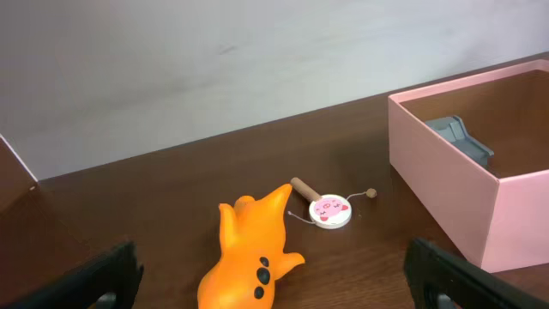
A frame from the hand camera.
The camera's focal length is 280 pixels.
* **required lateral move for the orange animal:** Left
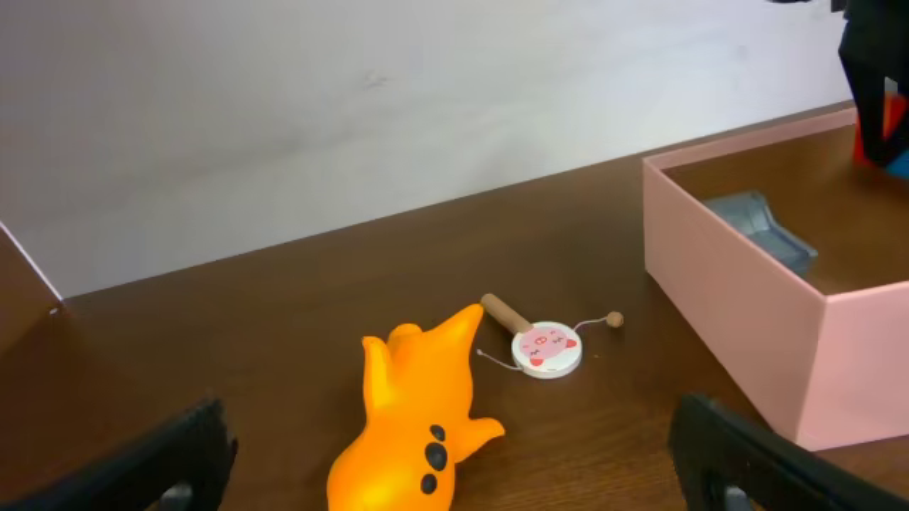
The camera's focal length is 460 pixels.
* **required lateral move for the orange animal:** Left
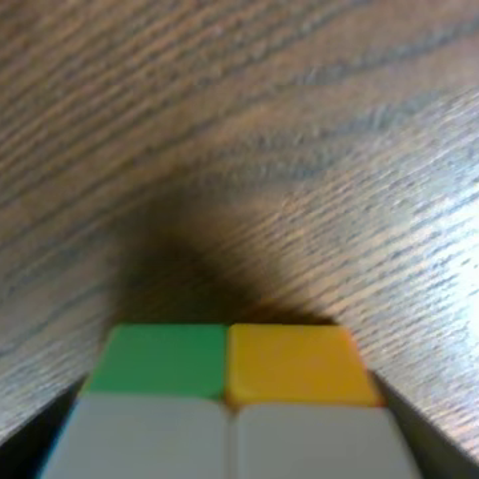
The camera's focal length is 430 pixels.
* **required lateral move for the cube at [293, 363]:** Right
